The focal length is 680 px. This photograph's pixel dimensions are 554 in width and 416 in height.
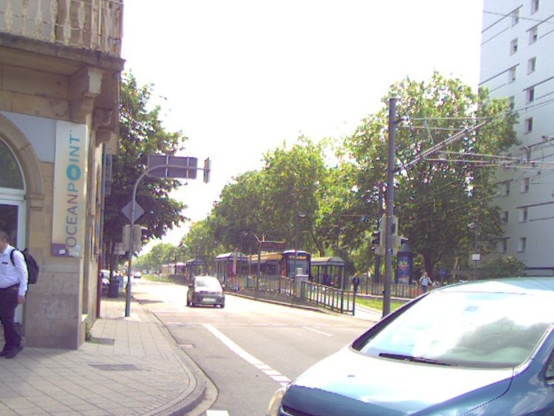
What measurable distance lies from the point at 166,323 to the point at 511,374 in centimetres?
1584

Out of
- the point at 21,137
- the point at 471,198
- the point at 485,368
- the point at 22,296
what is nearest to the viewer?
the point at 485,368

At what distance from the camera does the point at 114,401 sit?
7.08 m

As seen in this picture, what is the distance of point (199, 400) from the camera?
8029mm

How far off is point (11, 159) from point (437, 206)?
57.9 metres

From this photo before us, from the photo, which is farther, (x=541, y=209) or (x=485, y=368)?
(x=541, y=209)

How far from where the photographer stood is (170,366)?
10.3m

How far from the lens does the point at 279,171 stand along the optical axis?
80.6 metres

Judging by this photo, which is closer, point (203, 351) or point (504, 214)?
point (203, 351)

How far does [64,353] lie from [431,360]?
7314 millimetres

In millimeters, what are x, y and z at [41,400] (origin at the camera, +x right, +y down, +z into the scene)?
(-2521, 1967, 6819)

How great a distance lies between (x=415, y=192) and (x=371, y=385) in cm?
6322

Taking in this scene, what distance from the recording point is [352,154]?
80.6 m

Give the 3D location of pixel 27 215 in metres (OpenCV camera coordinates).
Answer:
(-4.17, 0.11, 10.91)

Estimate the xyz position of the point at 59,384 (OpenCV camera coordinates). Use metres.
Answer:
(-2.67, 2.06, 7.89)

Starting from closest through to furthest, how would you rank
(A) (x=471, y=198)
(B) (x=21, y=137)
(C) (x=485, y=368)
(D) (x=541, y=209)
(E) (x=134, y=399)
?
(C) (x=485, y=368) → (E) (x=134, y=399) → (B) (x=21, y=137) → (D) (x=541, y=209) → (A) (x=471, y=198)

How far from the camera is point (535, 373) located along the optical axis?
13.7ft

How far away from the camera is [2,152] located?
10920 mm

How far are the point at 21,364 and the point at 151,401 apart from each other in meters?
2.72

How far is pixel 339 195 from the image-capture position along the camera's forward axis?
7117 cm

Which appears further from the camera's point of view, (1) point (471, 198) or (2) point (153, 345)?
(1) point (471, 198)

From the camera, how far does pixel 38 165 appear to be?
36.2ft

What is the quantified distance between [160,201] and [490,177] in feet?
147
